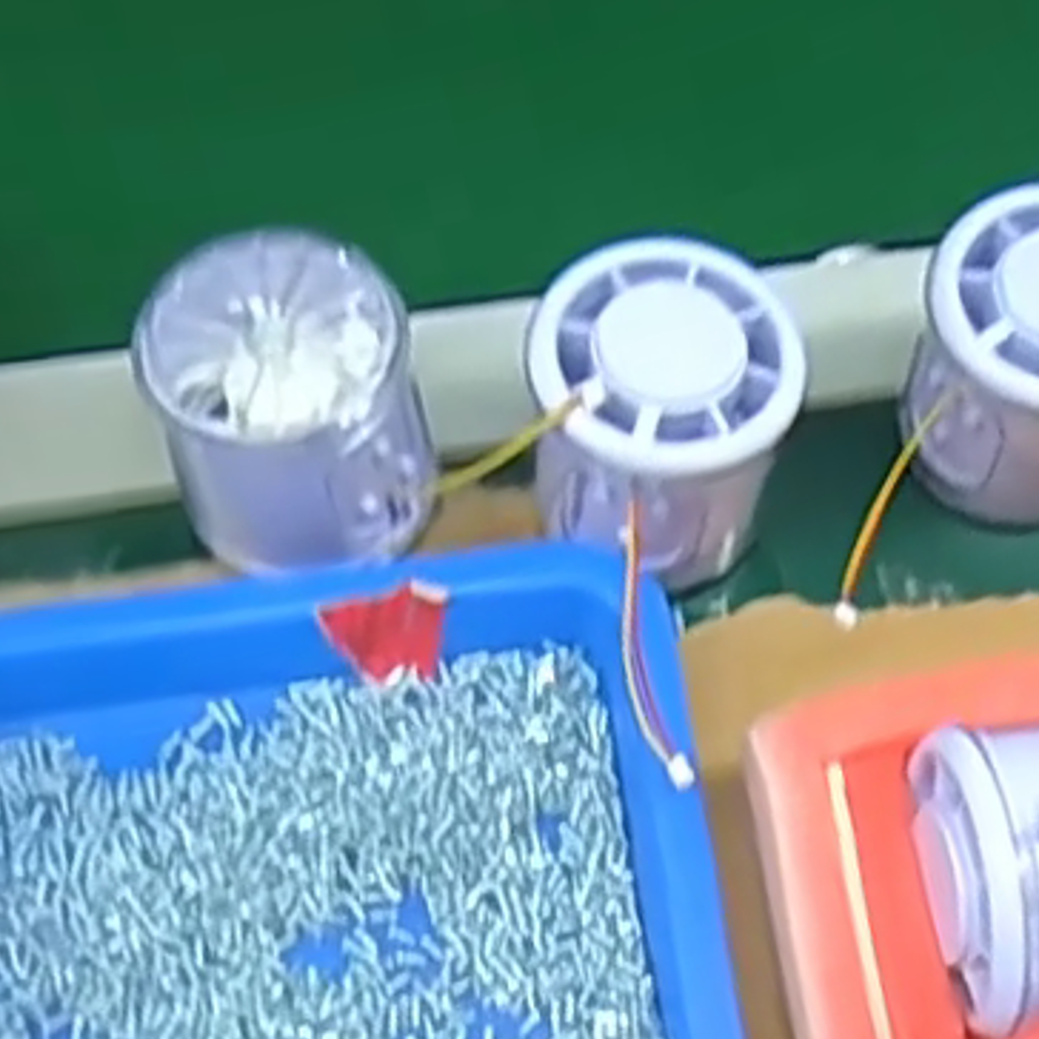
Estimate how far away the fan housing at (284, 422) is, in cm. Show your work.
Opposite edges: (284, 230), (284, 571)
Real size: about 7.5 cm
Size in the image = 571 - 230 = 341 px
Focal length: about 1600 px
Distance = focal length * real size / size in the image = 1600 * 7.5 / 341 = 35.2 cm
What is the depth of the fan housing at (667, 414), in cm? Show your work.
Opposite edges: (669, 236), (671, 592)
Real size: about 7.8 cm
Size in the image = sqrt((671 - 669)^2 + (592 - 236)^2) = 356 px
Distance = focal length * real size / size in the image = 1600 * 7.8 / 356 = 35.1 cm
